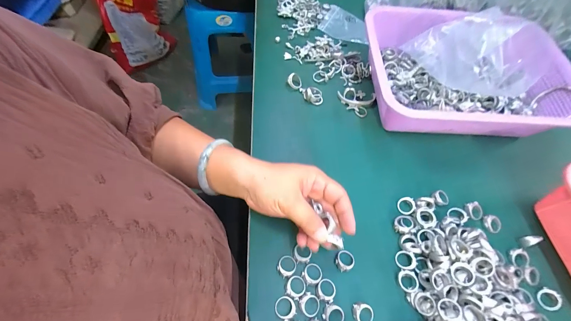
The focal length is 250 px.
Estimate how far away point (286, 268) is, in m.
0.280
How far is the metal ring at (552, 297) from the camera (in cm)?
29.3
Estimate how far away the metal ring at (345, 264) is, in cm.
29.3
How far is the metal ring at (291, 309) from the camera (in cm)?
26.5
